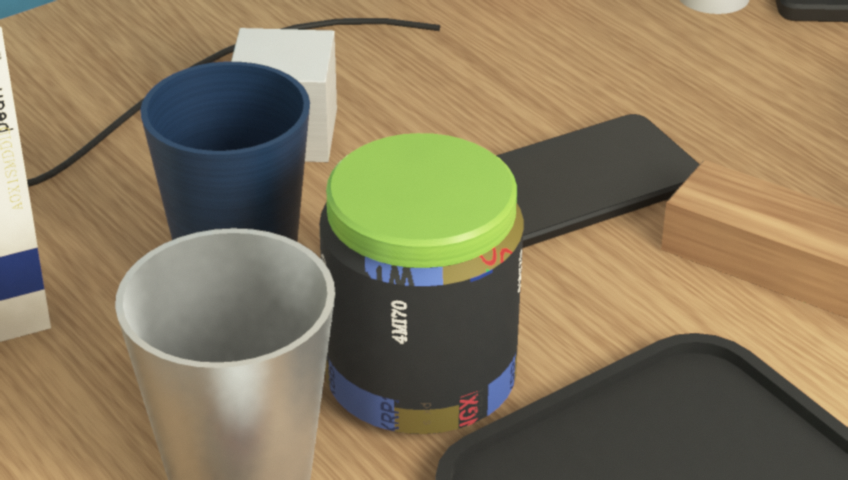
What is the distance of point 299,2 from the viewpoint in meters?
1.096

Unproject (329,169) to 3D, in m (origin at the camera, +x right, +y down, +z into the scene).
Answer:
(-0.051, -0.038, 0.955)

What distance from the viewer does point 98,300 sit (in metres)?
0.866

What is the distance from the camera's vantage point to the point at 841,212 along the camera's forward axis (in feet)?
2.861

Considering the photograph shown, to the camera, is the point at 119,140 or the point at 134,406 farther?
the point at 119,140

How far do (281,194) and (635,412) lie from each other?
0.625 ft

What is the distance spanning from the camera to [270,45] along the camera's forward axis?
95.6 centimetres

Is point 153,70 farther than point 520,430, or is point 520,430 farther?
point 153,70

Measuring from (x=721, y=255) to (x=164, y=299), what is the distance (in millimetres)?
292

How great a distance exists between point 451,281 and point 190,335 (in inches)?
4.62

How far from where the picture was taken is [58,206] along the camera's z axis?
0.927 meters

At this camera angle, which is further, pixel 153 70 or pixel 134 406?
pixel 153 70

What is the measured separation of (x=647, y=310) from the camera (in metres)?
0.862

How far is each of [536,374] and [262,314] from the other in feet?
0.464

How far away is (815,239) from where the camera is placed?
85.5cm

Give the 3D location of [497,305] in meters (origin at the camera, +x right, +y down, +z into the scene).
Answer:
(0.032, 0.028, 0.758)

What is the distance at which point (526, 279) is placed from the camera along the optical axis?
0.880m
